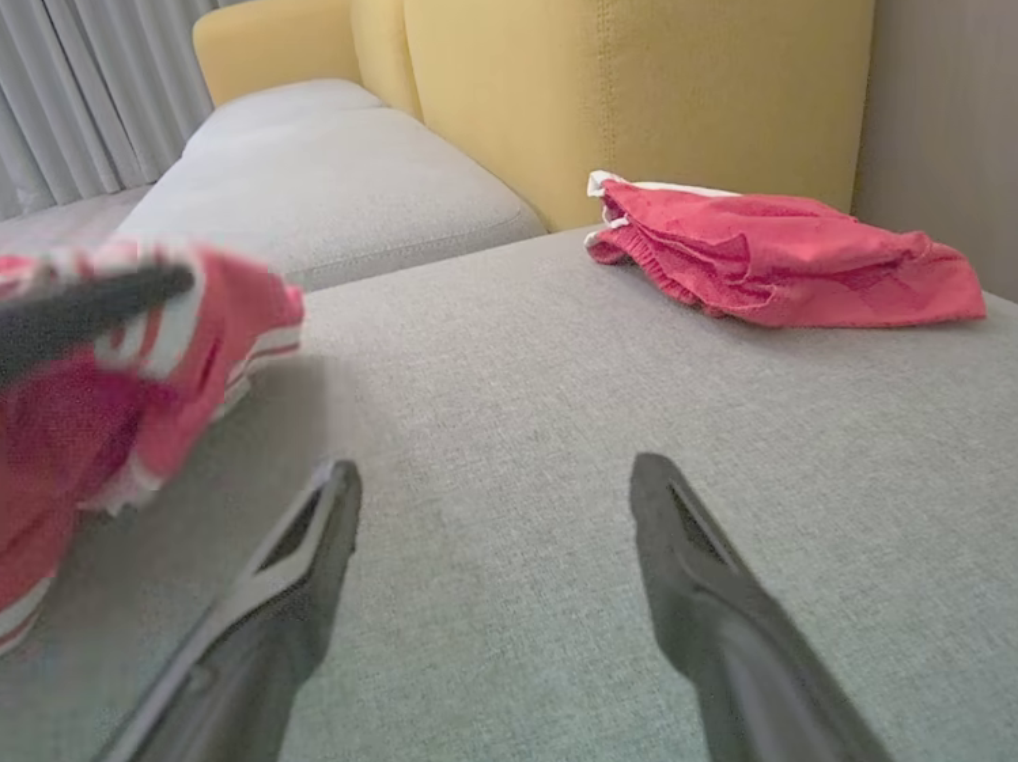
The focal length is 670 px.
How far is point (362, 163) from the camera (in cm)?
95.8
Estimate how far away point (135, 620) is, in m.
0.236
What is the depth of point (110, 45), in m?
3.136
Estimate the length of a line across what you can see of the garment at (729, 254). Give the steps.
True size ≈ 21.1 cm
Edge pixels: (589, 236), (980, 288)
Apparent size = √((980 − 589)² + (288 − 236)²) = 394 px
